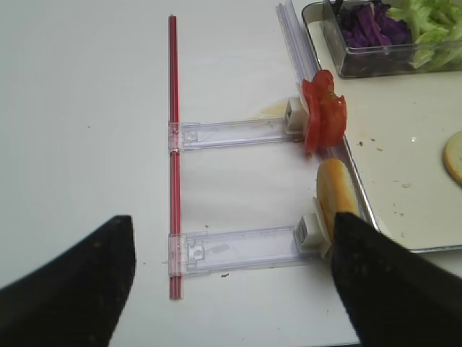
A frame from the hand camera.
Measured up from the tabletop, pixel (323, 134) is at 4 centimeters.
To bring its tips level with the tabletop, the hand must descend 21 centimeters.
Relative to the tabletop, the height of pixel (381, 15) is 3 centimeters.
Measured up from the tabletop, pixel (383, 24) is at 3 centimeters.
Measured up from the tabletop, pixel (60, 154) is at 0 centimeters.
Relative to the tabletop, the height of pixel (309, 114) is 5 centimeters.
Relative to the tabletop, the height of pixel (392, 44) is 3 centimeters.
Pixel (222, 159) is 0 centimeters above the tabletop.
